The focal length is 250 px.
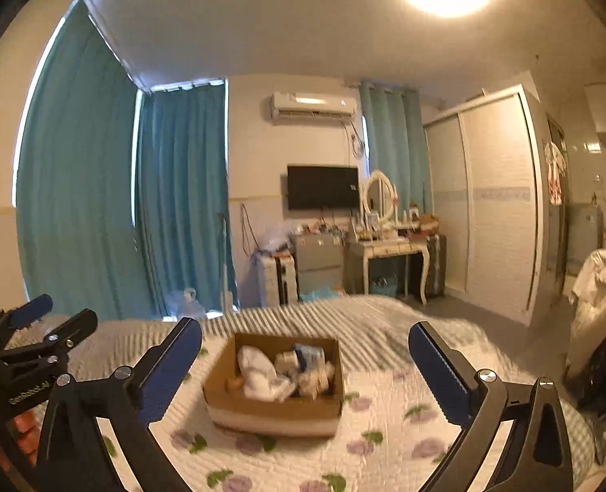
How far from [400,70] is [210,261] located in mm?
2787

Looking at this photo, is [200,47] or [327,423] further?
[200,47]

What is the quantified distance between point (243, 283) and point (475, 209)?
242.0 cm

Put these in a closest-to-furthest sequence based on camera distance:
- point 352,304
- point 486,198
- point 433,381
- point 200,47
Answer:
point 433,381
point 352,304
point 200,47
point 486,198

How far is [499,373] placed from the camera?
0.310 metres

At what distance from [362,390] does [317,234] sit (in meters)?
1.700

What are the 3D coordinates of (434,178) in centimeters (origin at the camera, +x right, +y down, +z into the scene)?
(155.6, -80.8, 257.0)

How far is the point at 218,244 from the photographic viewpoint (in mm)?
2283

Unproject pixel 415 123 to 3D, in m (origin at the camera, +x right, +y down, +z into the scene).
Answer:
(1.350, -1.489, 2.514)

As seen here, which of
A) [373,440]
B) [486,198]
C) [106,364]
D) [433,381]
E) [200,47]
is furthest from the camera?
[486,198]

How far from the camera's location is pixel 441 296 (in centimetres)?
239.1

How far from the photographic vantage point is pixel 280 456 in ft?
0.930

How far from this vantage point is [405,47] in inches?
60.96

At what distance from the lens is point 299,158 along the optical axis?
234.1cm

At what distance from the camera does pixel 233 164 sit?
222.8 centimetres

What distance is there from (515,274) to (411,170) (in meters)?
1.622

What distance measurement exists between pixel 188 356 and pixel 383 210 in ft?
8.615

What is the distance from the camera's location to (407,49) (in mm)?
1563

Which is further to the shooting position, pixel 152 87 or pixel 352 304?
pixel 152 87

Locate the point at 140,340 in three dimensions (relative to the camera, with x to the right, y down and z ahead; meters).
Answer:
(-0.421, 0.242, 0.511)

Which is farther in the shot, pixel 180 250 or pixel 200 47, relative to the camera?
pixel 180 250

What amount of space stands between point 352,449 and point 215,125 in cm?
257.3

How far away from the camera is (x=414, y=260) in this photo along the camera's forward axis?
2.451 metres
